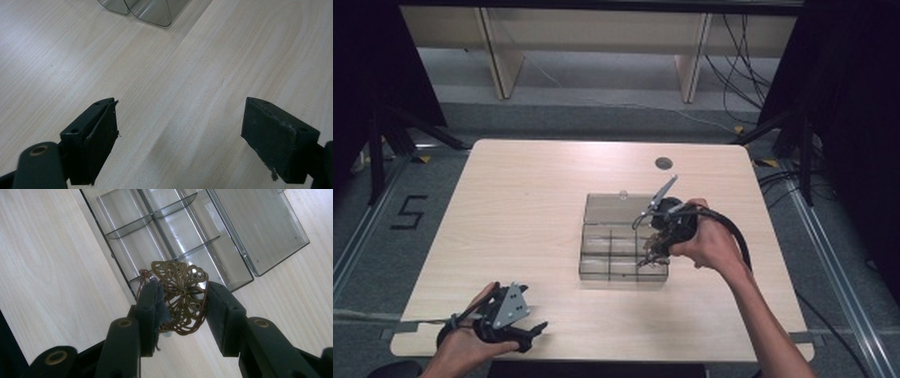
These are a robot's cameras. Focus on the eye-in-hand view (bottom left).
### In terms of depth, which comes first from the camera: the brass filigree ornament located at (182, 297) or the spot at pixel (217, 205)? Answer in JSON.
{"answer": "brass filigree ornament located at (182, 297)"}

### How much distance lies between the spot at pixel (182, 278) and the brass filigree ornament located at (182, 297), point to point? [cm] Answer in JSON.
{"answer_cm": 1.1}

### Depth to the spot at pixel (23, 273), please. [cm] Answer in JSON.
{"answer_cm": 20.5}

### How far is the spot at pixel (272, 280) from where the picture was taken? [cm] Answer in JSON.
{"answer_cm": 23.4}

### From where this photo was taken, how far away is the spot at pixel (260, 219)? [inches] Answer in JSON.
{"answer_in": 9.3}

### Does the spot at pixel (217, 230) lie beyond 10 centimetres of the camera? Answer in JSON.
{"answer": true}

